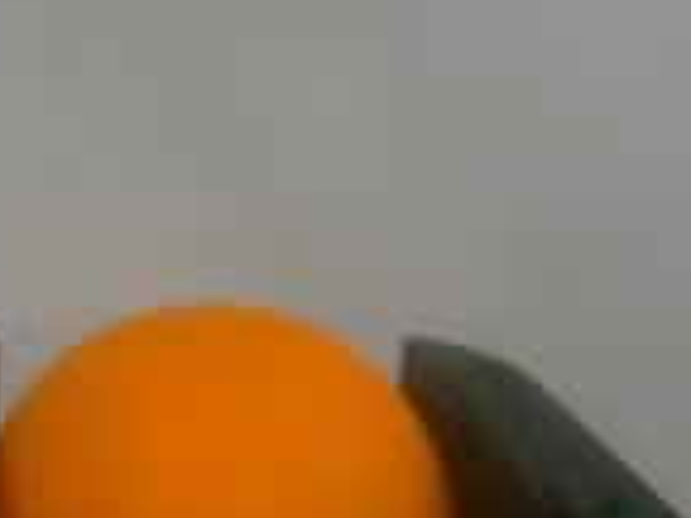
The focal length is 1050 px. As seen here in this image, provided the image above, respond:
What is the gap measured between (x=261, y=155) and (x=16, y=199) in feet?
0.116

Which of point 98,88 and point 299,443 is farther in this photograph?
point 98,88

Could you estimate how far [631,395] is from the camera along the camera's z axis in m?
0.143

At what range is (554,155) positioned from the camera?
0.530 feet

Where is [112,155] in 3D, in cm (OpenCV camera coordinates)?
(-3.3, -1.5, 14.7)

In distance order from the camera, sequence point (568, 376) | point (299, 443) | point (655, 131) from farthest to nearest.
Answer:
point (655, 131) > point (568, 376) > point (299, 443)

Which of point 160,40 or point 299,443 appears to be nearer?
point 299,443

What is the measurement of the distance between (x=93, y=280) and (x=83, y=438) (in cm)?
7.2

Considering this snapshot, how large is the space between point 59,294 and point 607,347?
0.072 m

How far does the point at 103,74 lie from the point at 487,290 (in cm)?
6.3

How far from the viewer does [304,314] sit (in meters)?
0.140

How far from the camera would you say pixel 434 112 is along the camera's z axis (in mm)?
162

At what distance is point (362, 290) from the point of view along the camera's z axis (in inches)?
5.65

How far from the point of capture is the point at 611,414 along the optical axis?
0.463 ft

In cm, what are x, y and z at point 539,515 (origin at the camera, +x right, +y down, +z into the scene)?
(1.3, 1.7, 7.3)

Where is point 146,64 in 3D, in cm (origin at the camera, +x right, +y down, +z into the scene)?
(-3.0, -2.9, 15.7)

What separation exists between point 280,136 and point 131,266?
31 mm

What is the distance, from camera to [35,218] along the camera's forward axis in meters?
0.139

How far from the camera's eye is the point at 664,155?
166 millimetres

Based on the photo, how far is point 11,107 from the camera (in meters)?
0.148

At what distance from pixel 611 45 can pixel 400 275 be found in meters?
0.056

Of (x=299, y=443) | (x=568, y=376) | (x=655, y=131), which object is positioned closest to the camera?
(x=299, y=443)

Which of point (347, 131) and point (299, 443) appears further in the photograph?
point (347, 131)
